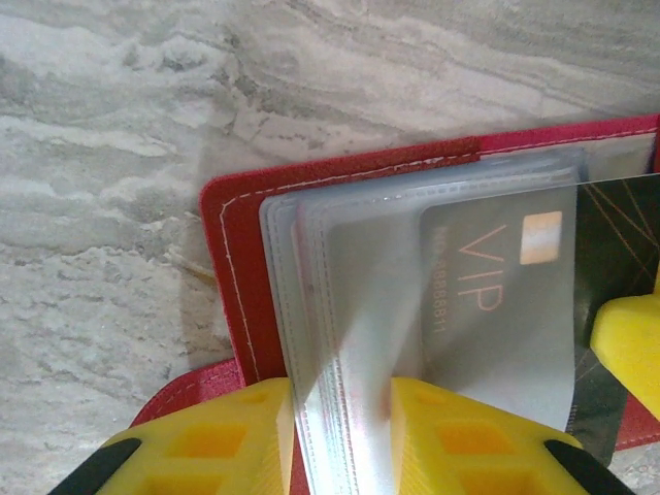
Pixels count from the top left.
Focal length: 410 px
camera to the red card holder at (232, 279) distance pls
Use a full sentence.
Answer:
Measured from the camera, the red card holder at (232, 279) is 8.2 cm away.
i need the depth for point (376, 343)
Use a full sentence.
Answer:
Looking through the camera, point (376, 343) is about 8.7 cm away.
From the camera's point of view, is point (325, 88) or point (507, 386) farther away? Use a full sentence.
Answer:
Comparing point (507, 386) with point (325, 88), the object at greater depth is point (507, 386).
Out of point (201, 389) and point (212, 423), which one is the farther away? Use a full sentence.
Answer:
Of the two, point (201, 389) and point (212, 423), the farther is point (201, 389).
What's the z-distance of point (288, 118) from the camera? Use a full sentence.
Answer:
From where the picture was taken, point (288, 118) is about 7.6 cm away.
What's the camera depth reading for point (521, 434)? Use a full sentence.
Answer:
The depth of point (521, 434) is 6.4 cm.
